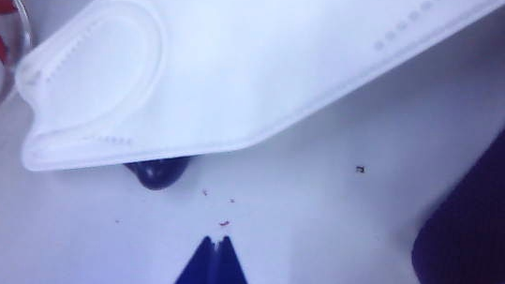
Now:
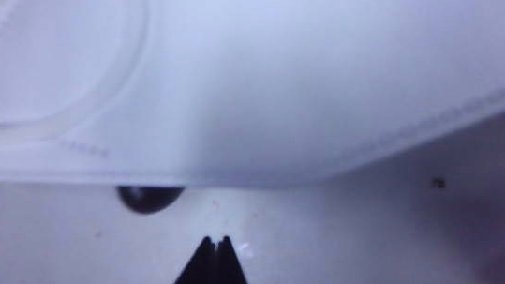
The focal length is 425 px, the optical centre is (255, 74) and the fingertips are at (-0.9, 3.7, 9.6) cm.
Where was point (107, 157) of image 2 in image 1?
[132, 143]
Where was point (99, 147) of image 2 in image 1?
[126, 137]
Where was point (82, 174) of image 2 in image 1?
[114, 157]
